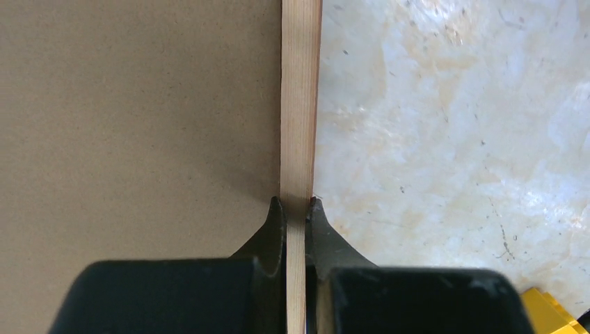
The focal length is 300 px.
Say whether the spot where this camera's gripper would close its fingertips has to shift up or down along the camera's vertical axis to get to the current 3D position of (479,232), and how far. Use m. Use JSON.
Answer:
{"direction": "down", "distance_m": 0.026}

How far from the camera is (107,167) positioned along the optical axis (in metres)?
0.174

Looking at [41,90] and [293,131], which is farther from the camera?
[41,90]

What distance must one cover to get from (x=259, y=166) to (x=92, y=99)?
0.314 feet

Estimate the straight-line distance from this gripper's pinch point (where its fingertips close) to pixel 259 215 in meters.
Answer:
0.040

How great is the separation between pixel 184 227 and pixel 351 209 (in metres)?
0.108

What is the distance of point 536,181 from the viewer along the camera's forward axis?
19.2 centimetres

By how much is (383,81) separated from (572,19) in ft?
0.333

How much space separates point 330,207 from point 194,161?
0.091m

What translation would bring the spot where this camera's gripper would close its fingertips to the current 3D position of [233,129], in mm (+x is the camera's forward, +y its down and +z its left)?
(14, -39, 36)

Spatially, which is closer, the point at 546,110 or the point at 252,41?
the point at 252,41

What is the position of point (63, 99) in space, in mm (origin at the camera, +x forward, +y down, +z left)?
(159, -36, 127)

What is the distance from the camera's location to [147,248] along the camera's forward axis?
0.645ft

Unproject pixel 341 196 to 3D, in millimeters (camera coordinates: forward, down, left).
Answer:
(197, 19, -27)

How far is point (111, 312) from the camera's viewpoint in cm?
3.1

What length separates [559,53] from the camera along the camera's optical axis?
0.163m

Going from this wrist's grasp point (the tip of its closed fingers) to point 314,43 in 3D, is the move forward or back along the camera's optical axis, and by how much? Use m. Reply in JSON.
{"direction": "back", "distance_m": 0.036}

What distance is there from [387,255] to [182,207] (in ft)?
0.469

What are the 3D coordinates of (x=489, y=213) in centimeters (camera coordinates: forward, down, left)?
(20.1, 3.1, -12.8)

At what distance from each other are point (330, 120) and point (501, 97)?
0.326 ft

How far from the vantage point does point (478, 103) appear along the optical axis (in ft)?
0.570

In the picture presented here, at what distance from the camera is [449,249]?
0.212 m

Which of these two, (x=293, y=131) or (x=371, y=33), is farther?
(x=371, y=33)

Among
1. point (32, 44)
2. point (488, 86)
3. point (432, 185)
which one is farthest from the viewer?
point (432, 185)

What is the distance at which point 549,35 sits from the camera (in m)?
0.160

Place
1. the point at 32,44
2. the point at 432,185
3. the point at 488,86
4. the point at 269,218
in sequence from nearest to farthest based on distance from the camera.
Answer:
the point at 269,218 → the point at 32,44 → the point at 488,86 → the point at 432,185

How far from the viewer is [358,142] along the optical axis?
18.3 centimetres
